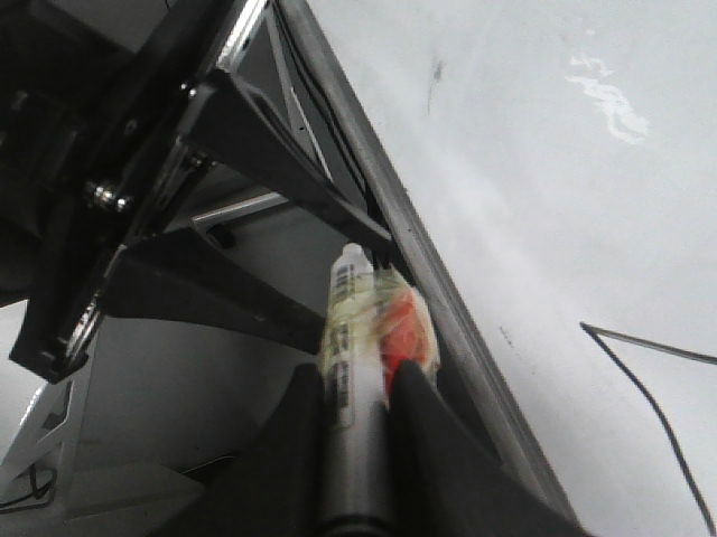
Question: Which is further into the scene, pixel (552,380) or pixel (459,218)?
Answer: Pixel (459,218)

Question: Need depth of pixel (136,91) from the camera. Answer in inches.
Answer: 5.9 inches

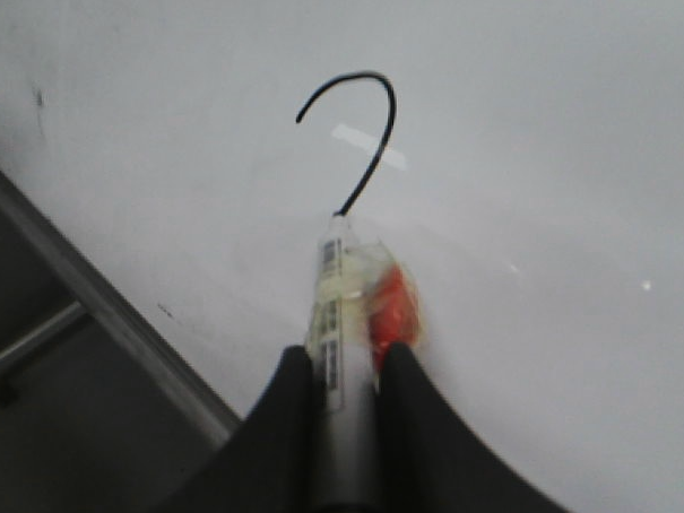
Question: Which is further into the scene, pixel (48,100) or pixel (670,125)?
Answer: Pixel (48,100)

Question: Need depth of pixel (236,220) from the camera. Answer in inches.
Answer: 8.7 inches

